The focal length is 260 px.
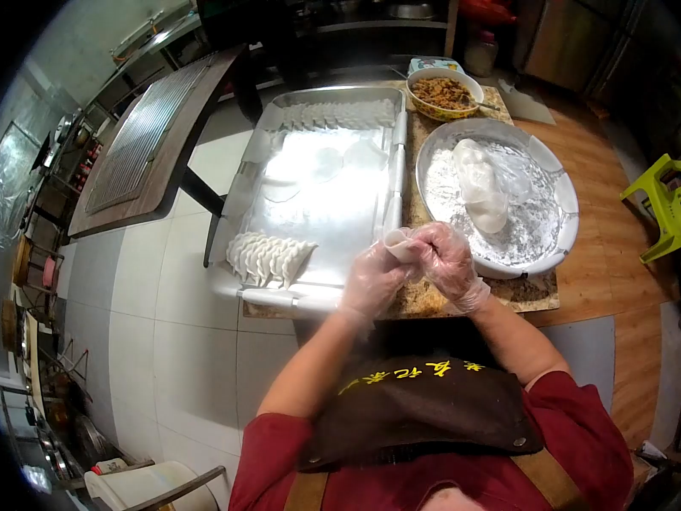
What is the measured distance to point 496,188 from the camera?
448 millimetres

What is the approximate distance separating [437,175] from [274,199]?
1.236 feet

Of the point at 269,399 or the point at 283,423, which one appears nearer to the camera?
the point at 283,423

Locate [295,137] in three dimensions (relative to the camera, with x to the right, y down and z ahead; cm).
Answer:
(-12.8, -32.3, 65.8)

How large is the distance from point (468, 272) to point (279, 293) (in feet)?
1.11

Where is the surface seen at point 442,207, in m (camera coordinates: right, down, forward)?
(0.202, -0.097, 0.490)

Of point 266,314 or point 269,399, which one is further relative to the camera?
point 266,314

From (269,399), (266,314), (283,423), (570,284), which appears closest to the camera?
(283,423)

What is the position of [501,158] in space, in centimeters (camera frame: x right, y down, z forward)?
(37.8, -24.0, 50.9)

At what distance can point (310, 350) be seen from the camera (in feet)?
1.11

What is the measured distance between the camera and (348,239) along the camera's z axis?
21.43 inches

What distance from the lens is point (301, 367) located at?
1.091 ft

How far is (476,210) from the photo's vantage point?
46.1 centimetres

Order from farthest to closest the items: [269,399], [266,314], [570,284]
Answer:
1. [570,284]
2. [266,314]
3. [269,399]

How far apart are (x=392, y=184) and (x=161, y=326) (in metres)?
1.30

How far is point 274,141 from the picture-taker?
0.64 meters

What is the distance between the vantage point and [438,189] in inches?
19.63

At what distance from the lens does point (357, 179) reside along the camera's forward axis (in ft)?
1.88

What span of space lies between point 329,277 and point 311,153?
0.32 metres

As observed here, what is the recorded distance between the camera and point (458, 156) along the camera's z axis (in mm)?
508

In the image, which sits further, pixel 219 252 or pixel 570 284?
pixel 570 284

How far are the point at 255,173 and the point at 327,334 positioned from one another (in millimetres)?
476

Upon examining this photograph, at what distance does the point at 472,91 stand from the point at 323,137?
43.5 centimetres
